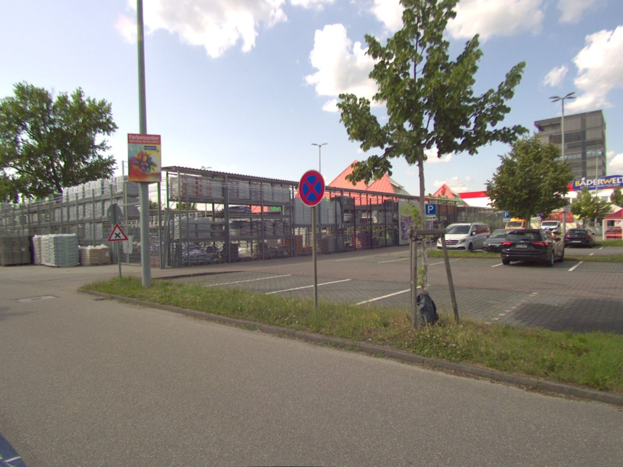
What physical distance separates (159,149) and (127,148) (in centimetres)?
78

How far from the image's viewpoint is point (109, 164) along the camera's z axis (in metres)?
57.4

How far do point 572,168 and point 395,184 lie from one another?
43.3 m

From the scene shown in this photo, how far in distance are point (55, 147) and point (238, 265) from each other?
140 feet

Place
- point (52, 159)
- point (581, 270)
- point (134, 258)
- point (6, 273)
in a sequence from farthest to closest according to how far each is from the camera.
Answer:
point (52, 159) → point (134, 258) → point (6, 273) → point (581, 270)

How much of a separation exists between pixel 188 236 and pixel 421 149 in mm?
14999

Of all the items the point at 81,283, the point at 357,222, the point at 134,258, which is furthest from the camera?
the point at 357,222

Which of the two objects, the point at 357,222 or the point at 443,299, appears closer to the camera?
the point at 443,299

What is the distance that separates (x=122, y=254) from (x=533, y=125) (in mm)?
20988

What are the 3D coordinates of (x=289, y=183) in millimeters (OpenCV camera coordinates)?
(-1434, -3085, 24471)

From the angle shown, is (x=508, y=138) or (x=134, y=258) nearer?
(x=508, y=138)

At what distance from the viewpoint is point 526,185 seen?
19.1 metres

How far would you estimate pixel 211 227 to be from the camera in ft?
64.6

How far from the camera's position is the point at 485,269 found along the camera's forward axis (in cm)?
1492

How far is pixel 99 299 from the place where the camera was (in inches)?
363

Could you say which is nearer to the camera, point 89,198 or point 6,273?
point 6,273

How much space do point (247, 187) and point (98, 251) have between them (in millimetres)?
8556

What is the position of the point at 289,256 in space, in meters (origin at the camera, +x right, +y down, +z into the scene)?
(-1.40, 1.42, 24.41)

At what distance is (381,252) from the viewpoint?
29.3m

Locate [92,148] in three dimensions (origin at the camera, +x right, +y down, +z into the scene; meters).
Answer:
(-31.03, -11.72, 53.19)

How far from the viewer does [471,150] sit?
16.8 ft

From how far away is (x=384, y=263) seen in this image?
1902 cm

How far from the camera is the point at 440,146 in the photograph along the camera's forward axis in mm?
5589
